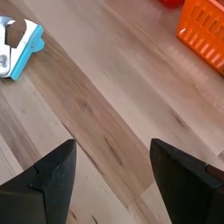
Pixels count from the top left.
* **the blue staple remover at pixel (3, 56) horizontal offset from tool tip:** left 3.6 in
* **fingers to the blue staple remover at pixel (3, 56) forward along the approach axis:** 3.2 in
